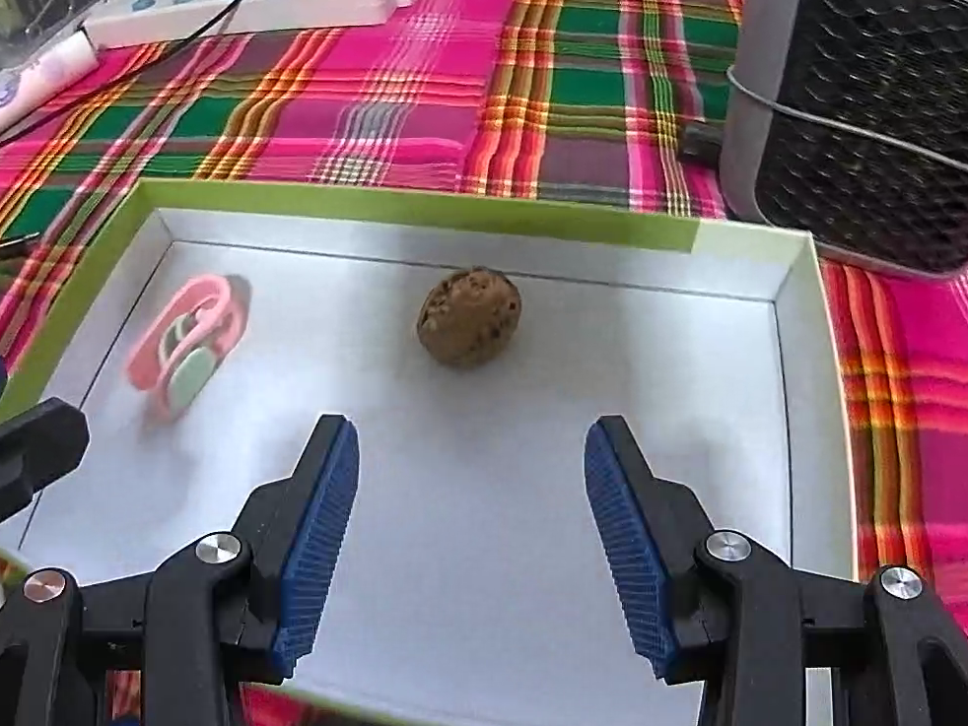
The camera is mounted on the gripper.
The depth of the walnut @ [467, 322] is 17 cm.
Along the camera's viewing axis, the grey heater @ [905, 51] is 13 cm out.
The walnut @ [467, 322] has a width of 3 cm.
